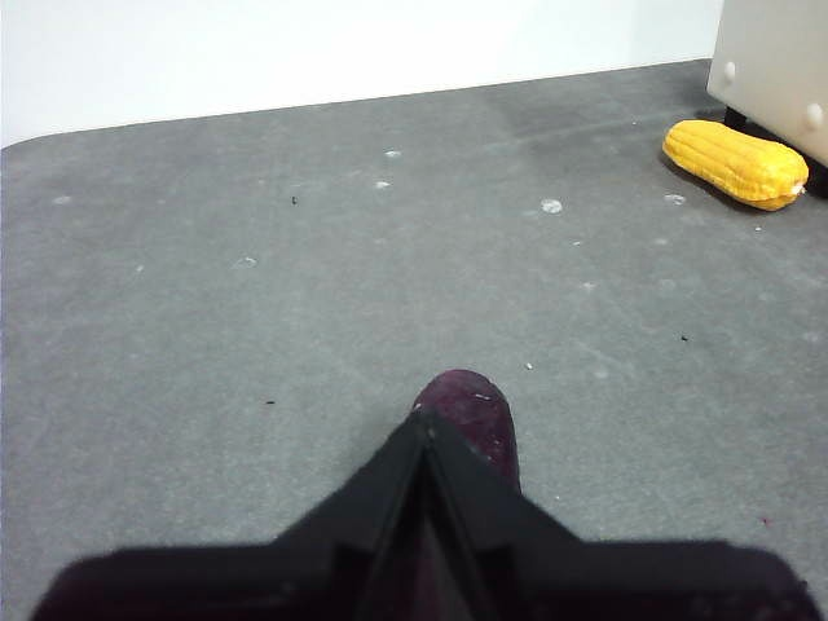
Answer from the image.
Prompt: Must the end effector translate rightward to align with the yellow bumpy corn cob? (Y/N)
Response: Y

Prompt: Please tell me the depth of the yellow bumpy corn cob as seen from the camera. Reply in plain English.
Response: Somewhere near 0.395m.

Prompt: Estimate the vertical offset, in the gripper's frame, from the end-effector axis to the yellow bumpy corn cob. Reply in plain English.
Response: A correction of 0.019m up.

